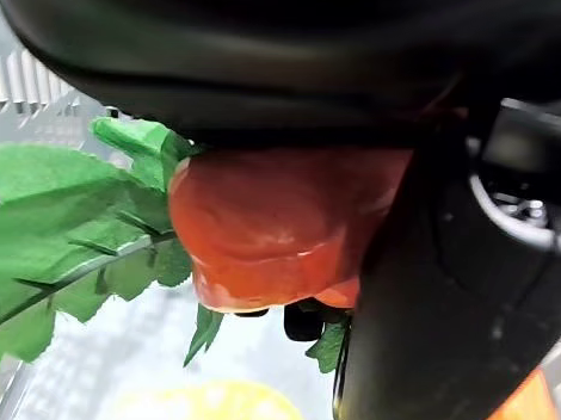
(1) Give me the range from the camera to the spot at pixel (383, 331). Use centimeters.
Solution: 6.8 cm
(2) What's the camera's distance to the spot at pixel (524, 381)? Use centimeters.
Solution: 5.8 cm
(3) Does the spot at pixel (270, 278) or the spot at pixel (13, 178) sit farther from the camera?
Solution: the spot at pixel (13, 178)
